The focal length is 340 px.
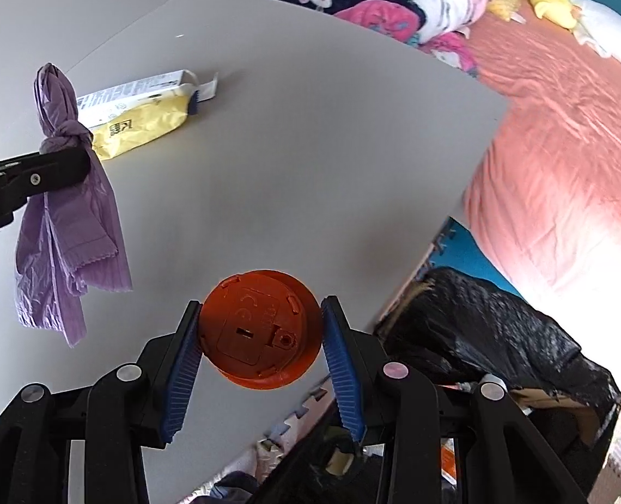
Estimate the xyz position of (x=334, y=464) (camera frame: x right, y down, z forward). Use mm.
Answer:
(40, 273, 367)

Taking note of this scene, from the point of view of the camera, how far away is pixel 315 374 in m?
0.188

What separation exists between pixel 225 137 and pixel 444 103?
19.1 centimetres

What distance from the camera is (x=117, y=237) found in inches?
5.66

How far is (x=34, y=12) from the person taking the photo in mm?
225

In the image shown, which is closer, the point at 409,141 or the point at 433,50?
the point at 409,141

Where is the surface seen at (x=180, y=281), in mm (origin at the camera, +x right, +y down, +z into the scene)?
(-86, 21, 210)

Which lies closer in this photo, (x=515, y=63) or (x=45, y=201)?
(x=45, y=201)

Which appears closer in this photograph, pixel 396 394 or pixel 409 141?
pixel 396 394

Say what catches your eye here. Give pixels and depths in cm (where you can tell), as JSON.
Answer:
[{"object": "black bag", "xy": [497, 343], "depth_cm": 30.3}, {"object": "pink sheet", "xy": [590, 163]}, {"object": "orange round plastic disc", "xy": [259, 330], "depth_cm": 10.0}]

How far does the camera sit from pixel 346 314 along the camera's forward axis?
20.0 centimetres

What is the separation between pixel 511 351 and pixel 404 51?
32.6 centimetres

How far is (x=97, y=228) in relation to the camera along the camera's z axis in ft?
0.441

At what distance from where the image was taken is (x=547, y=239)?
2.118ft

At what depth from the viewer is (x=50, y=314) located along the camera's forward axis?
13.6 centimetres

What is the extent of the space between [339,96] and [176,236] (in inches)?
6.94

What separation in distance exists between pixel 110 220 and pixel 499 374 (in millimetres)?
442

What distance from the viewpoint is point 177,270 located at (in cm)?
21.3
